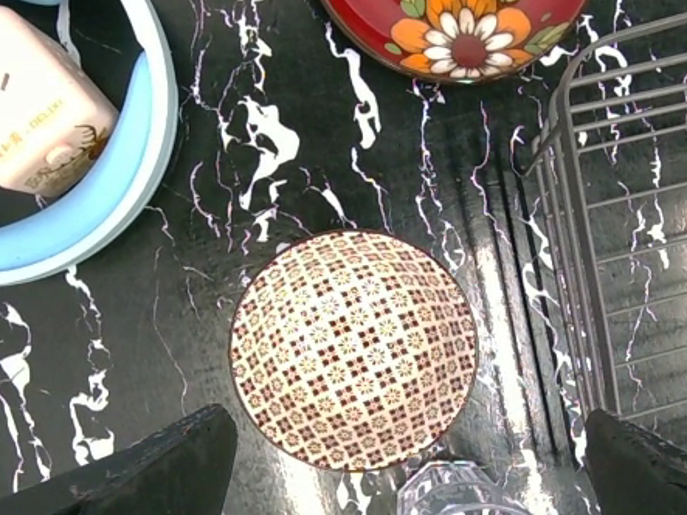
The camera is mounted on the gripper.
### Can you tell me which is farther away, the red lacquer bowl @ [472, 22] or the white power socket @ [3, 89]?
red lacquer bowl

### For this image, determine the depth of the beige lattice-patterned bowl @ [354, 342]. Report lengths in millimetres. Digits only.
261

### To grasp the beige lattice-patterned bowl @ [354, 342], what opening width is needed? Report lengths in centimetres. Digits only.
11.2

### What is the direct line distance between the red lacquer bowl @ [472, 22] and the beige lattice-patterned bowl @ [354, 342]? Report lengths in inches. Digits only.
7.5

